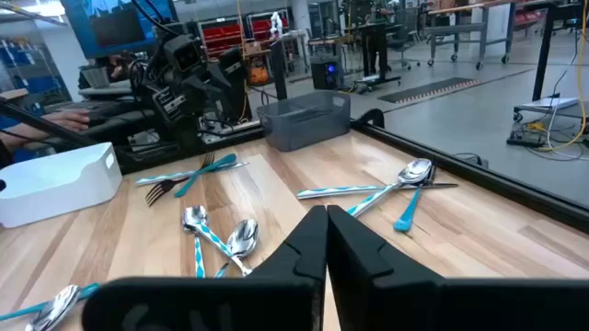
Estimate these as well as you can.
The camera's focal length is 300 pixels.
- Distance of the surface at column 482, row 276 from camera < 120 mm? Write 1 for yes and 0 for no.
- 0
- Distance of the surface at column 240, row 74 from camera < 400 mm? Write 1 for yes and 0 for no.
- 0
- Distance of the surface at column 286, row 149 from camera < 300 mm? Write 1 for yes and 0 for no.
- 0
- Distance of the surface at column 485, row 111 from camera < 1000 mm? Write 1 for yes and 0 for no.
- 0
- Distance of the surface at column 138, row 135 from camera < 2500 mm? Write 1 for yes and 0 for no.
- 1
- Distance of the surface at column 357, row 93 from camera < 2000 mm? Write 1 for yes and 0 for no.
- 0
